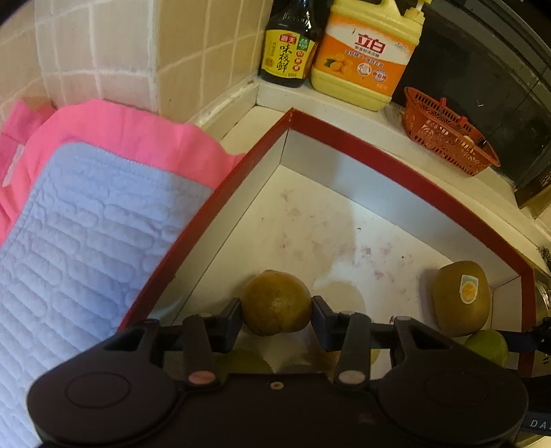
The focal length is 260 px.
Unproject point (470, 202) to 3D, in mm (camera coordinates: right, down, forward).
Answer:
(379, -76, 390)

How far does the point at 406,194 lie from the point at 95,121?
0.280 metres

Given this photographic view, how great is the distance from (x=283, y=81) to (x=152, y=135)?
0.905ft

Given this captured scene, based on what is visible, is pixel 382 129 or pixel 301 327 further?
pixel 382 129

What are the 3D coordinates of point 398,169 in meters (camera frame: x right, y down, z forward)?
(0.100, -0.059, 0.185)

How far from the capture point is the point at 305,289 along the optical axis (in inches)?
5.70

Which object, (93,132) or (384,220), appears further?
(384,220)

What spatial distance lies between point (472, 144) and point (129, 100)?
18.31 inches

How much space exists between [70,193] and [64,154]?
39 millimetres

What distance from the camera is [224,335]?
0.343 ft

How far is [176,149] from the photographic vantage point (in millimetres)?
191

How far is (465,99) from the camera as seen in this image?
0.336 metres

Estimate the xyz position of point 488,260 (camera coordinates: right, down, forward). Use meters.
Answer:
(0.220, 0.019, 0.197)

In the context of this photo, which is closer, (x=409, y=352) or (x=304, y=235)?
(x=409, y=352)

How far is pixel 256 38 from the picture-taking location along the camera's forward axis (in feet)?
0.951

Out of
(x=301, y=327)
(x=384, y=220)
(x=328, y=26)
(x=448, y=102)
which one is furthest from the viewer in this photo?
(x=448, y=102)

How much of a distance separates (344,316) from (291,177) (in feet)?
0.516

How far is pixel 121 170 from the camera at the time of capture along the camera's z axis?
7.16 inches

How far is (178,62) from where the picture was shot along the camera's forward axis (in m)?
0.174

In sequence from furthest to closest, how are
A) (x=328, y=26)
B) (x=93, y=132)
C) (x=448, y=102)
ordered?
1. (x=448, y=102)
2. (x=328, y=26)
3. (x=93, y=132)

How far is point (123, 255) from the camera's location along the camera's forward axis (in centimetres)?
17.5

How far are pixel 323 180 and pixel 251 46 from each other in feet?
0.814

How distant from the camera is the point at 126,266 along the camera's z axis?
17.1 centimetres
